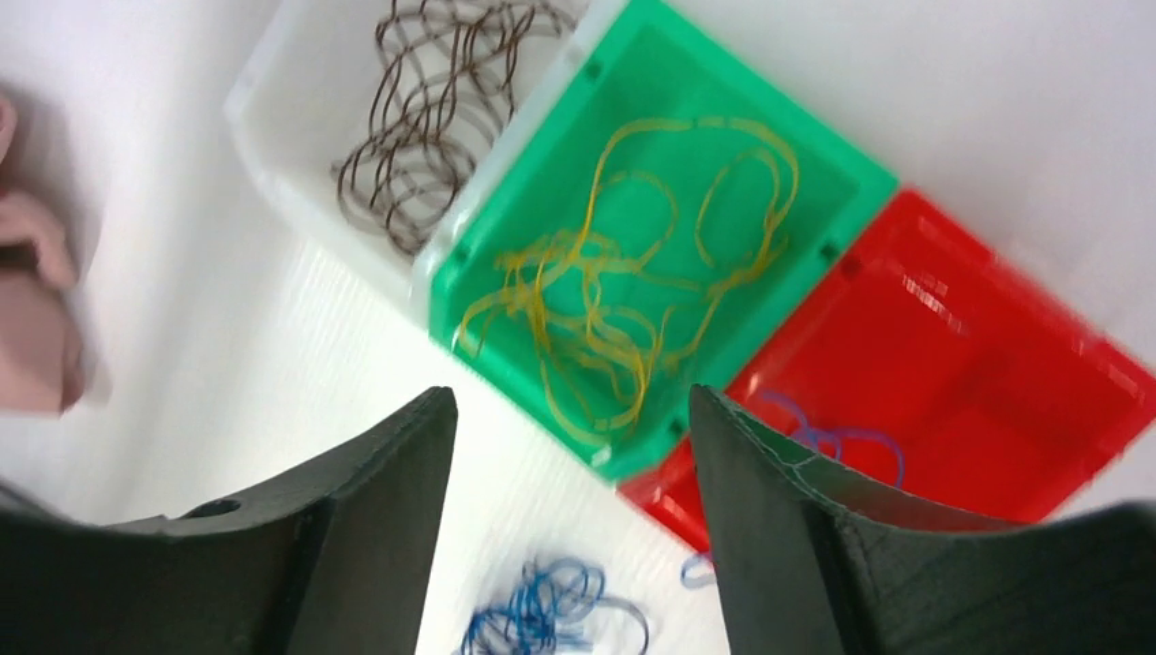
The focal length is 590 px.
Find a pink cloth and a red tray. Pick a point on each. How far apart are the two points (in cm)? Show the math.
Pink cloth: pixel (41, 378), depth ≈ 35.1 cm
Red tray: pixel (929, 351), depth ≈ 28.5 cm
Offset across the image ≈ 49.4 cm
Depth offset = 35.1 − 28.5 = 6.6 cm
Straight-line distance = √(offset across the image² + depth offset²) = √(49.4² + 6.6²) = 49.8 cm
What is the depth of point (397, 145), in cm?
31.9
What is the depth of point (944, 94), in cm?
27.3
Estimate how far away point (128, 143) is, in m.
0.35
